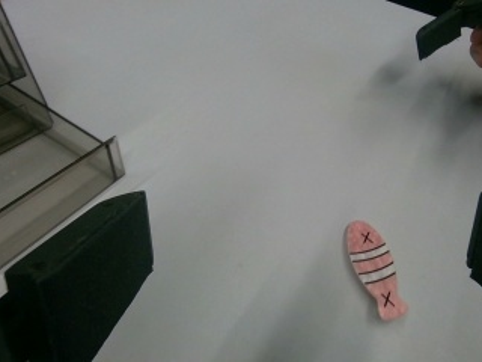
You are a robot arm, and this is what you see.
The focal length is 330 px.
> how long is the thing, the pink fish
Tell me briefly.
Somewhere around 5.6cm.
